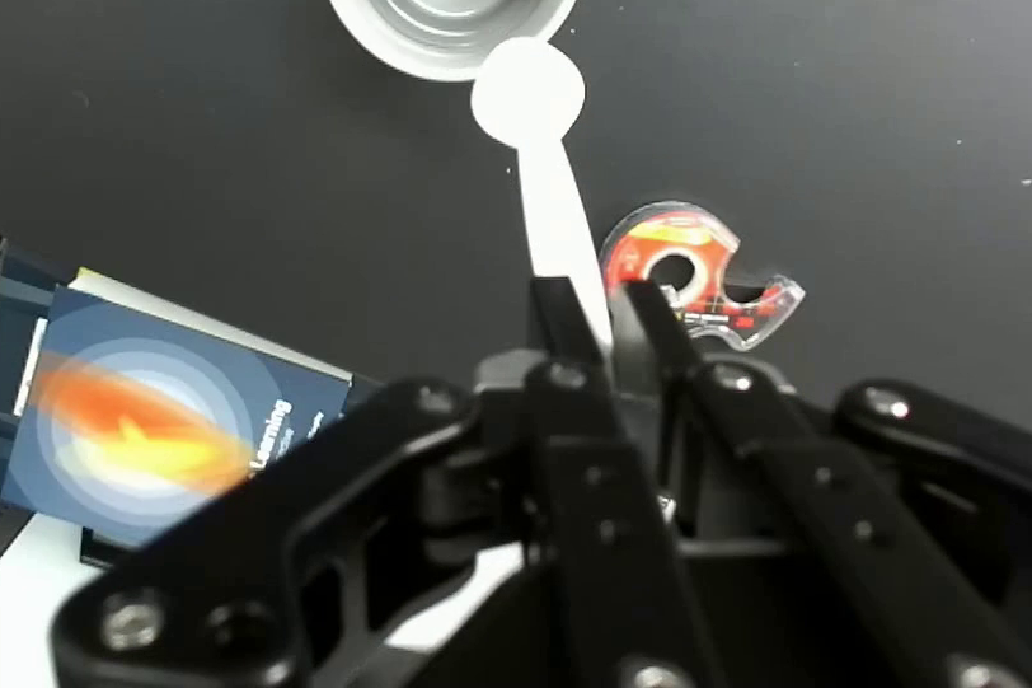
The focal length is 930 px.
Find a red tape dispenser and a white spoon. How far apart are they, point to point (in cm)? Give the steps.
Red tape dispenser: pixel (667, 247), depth ≈ 43.5 cm
White spoon: pixel (526, 85), depth ≈ 28.1 cm
Difference across the image ≈ 9.6 cm
Depth difference = 43.5 - 28.1 = 15.4 cm
Total distance = √(difference across the image² + depth difference²) = √(9.6² + 15.4²) = 18.1 cm
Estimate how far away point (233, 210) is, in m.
0.456
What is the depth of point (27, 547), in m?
0.839
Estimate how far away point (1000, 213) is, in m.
0.443
